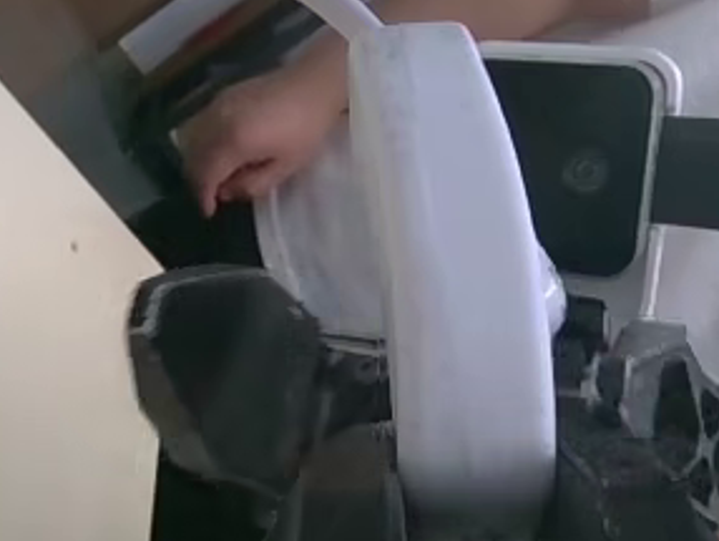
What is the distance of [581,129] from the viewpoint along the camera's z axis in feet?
0.631

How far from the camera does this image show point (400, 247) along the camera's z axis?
9.3cm

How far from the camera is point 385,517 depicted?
0.242 ft

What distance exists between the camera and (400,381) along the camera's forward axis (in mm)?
89

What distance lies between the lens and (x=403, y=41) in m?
0.107

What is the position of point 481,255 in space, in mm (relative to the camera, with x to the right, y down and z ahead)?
(11, -1, 90)

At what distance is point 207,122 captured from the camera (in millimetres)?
792

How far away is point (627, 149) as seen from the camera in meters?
0.190

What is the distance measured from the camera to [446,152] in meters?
0.095

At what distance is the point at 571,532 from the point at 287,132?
0.713 m

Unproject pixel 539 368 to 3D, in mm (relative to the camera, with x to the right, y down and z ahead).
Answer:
(16, 9, 86)

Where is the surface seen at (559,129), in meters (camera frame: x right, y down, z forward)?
(0.039, -0.027, 0.193)

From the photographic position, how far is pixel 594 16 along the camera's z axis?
0.807 m
